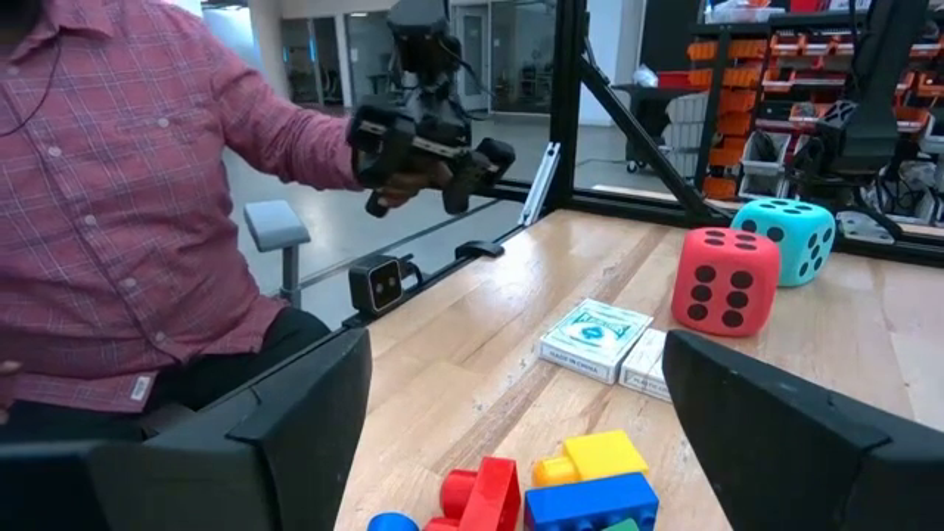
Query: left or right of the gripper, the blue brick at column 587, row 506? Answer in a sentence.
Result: Relative to the end effector, the blue brick at column 587, row 506 falls on the right.
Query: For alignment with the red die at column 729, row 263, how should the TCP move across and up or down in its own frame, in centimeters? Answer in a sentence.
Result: The alignment correction needed for the red die at column 729, row 263 in gripper coordinates is 20.3 cm to the right and 8.2 cm down.
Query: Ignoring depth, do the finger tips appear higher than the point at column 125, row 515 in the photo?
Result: Yes.
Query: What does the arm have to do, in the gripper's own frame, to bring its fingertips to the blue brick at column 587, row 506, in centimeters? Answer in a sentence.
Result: In the end effector's own frame, reaching the blue brick at column 587, row 506 takes a move of 4.2 cm to the right, 12.8 cm down and 7.3 cm forward.
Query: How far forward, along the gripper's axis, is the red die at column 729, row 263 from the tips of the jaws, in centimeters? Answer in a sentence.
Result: Measured along the approach axis, the fingertips are short of the red die at column 729, row 263 by 28.0 cm.
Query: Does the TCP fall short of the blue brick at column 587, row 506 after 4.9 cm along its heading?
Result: yes
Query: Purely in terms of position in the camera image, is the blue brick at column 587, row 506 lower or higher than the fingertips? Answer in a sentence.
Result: In the camera image, the blue brick at column 587, row 506 appears lower than the fingertips.
